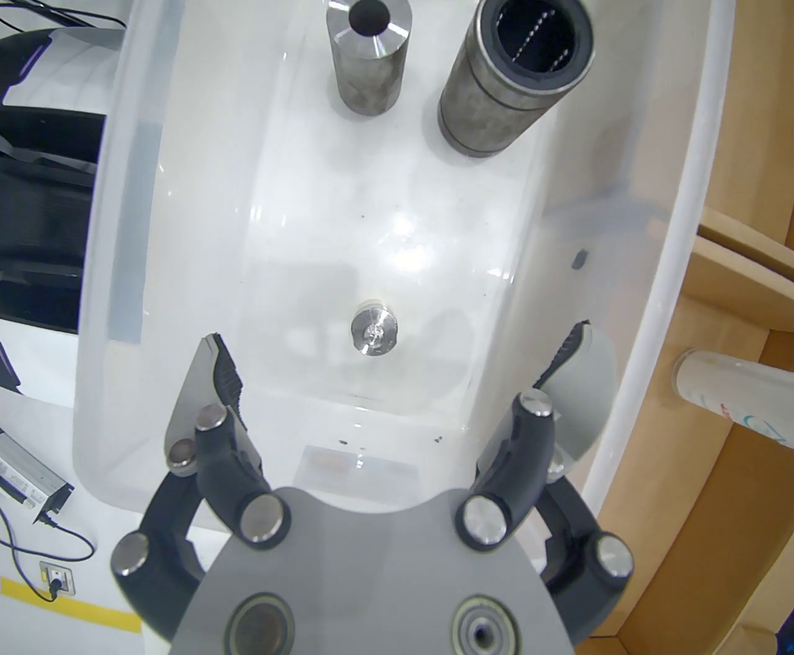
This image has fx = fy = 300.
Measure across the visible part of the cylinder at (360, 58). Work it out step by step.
Physical span ≈ 3.4 cm
Edges: (332, 58), (405, 58)
Apparent span = 405 − 332 = 73 px
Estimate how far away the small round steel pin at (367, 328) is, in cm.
15.3
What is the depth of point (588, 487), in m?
0.11
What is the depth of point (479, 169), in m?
0.18
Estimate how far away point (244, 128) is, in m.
0.17
